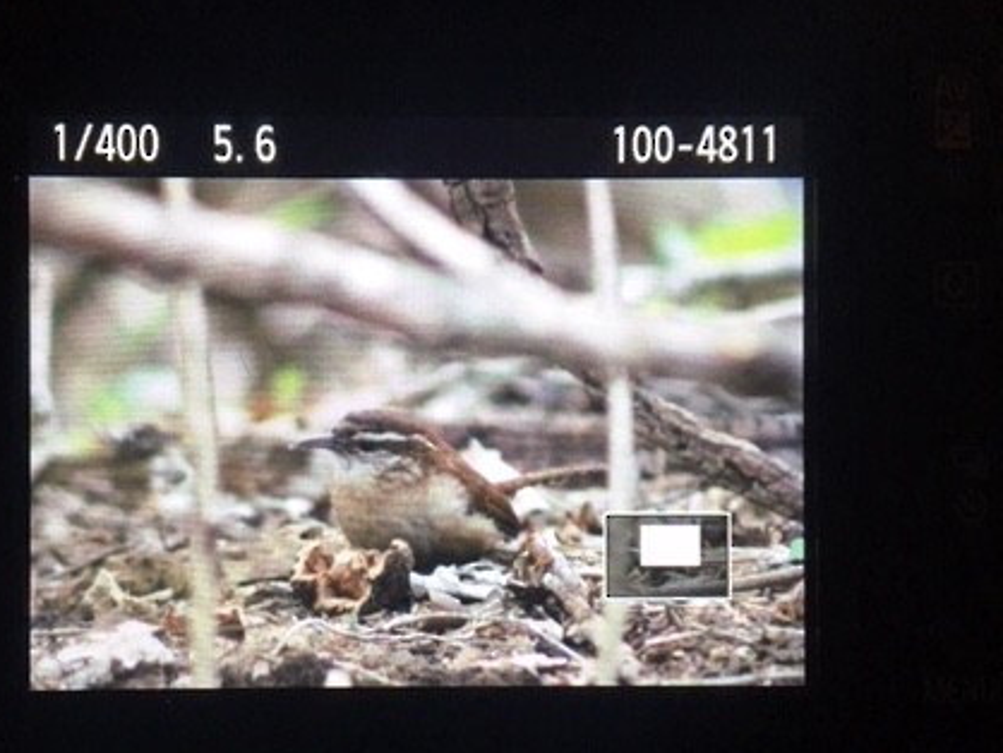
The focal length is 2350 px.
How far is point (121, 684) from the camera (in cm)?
18.6
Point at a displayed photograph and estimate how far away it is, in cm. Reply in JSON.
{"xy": [413, 430], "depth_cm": 18.6}
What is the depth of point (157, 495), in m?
0.186
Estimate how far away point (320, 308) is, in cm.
18.5
